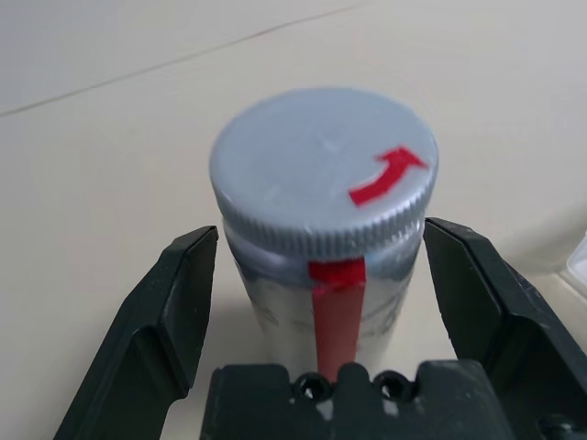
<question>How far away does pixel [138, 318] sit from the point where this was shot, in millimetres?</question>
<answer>Somewhere near 76 mm.</answer>
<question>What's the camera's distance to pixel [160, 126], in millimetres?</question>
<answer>That's 287 mm.</answer>
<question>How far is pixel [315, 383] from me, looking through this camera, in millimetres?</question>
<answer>The depth is 62 mm.</answer>
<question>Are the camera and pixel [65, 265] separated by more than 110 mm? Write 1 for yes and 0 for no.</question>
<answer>1</answer>
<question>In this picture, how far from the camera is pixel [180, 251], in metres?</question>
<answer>Looks like 0.099 m.</answer>
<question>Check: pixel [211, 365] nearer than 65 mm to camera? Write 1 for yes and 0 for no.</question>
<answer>0</answer>
